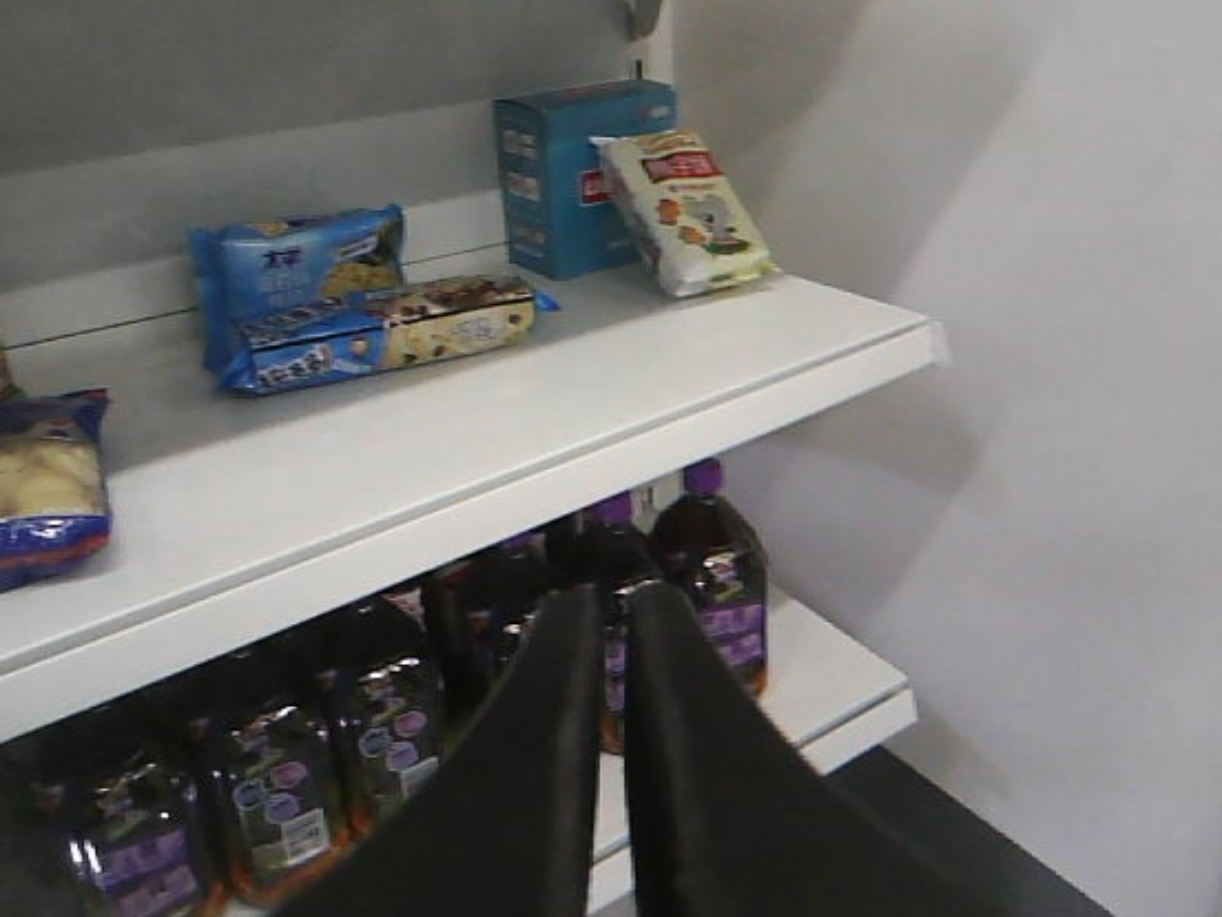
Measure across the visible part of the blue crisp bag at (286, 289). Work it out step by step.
Physical size ≈ 14.6 cm
Edge pixels: (200, 300), (402, 275)
Apparent size = √((402 − 200)² + (300 − 275)²) = 204 px
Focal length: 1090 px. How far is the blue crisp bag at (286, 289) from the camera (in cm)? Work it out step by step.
Depth = focal length × physical size / apparent size = 1090 × 14.6 / 204 = 78.0 cm
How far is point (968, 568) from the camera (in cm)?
106.0
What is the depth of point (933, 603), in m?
1.111
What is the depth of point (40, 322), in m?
0.775
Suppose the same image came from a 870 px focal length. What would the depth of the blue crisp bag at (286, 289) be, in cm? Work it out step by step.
Depth = focal length × physical size / apparent size = 870 × 14.6 / 204 = 62.3 cm
